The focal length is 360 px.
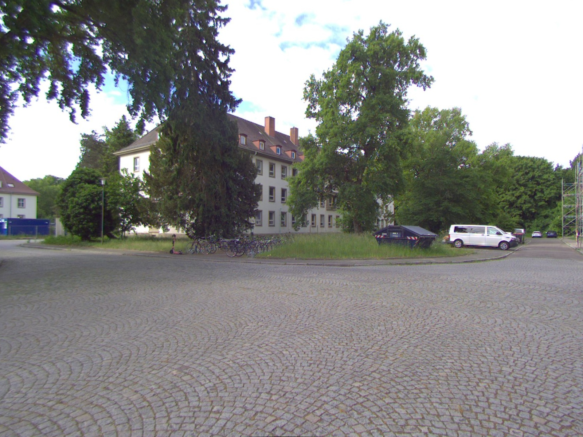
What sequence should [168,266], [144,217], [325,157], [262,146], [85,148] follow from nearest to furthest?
[168,266] < [144,217] < [325,157] < [262,146] < [85,148]

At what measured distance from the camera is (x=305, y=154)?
41.1 metres

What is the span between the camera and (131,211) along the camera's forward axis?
34.7 meters

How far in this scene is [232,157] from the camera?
1162 inches

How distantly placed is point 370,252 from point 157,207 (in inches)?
694

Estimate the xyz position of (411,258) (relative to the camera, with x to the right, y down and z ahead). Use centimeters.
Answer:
(576, 184, 1735)

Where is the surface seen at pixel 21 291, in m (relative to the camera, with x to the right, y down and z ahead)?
(-6.27, 1.63, 8.23)

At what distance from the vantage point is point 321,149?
36.5m

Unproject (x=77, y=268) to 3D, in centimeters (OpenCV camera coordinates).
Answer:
(-766, 171, 1271)

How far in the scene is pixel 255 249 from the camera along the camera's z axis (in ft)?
65.3

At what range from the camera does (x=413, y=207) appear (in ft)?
168

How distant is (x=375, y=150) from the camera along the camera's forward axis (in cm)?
3598

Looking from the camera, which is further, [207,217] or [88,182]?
[88,182]

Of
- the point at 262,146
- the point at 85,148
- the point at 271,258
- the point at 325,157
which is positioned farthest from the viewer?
the point at 85,148

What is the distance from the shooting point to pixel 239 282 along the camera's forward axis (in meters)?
9.33

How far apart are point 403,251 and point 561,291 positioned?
11.2 metres

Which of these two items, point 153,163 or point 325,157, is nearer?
point 153,163

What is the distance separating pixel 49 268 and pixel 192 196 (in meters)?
15.4

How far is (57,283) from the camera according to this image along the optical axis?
9.47 meters

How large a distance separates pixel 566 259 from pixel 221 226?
22.1 meters

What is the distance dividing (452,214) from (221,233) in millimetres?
32500

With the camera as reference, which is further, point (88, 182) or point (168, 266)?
point (88, 182)

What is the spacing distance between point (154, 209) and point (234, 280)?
22150 mm
